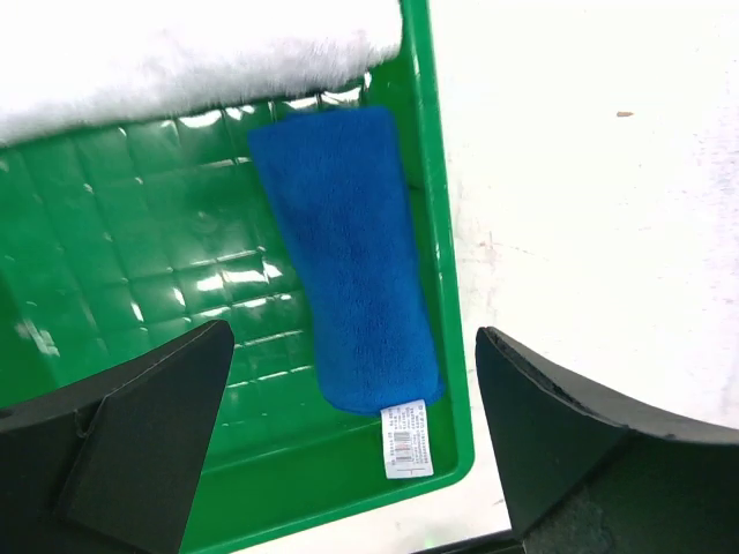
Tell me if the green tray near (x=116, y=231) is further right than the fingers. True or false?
False.
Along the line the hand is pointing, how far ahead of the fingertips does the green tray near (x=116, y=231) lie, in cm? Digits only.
9.6
